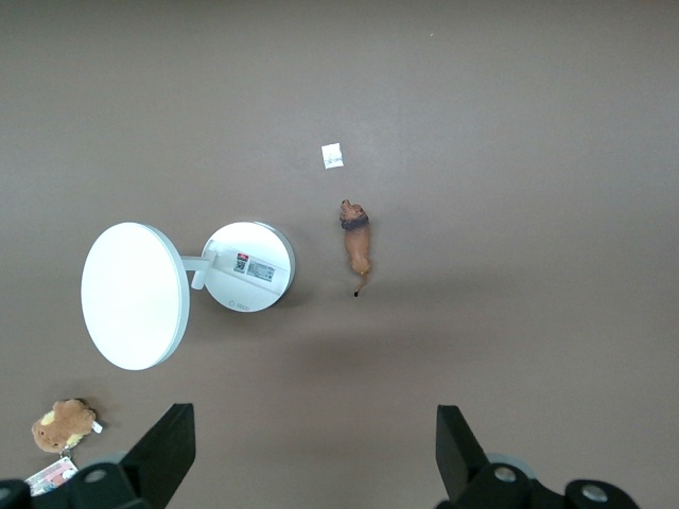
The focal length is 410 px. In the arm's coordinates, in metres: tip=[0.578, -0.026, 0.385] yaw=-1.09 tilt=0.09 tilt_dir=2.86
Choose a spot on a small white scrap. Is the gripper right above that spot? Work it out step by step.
Small white scrap: pixel (331, 151)
Going straight down, the gripper lands at: (351, 265)
Offset right in the picture ≈ -0.026 m
Offset up in the picture ≈ 0.145 m
Picture right, in the arm's axes = (cos(yaw), sin(yaw)) = (cos(-1.09), sin(-1.09)) = (0.462, -0.887)
Picture up, in the arm's axes = (-sin(yaw), cos(yaw)) = (0.887, 0.462)
Move = offset right × picture right + offset up × picture up = -0.026 × (0.462, -0.887) + 0.145 × (0.887, 0.462) = (0.117, 0.090) m
Goal = tip + move = (0.578, -0.026) + (0.117, 0.090) = (0.695, 0.064) m
Length of the move = √(0.117² + 0.090²) = 0.148 m
Lined up (within 0.02 m)? 0.148 ≥ 0.02, so no
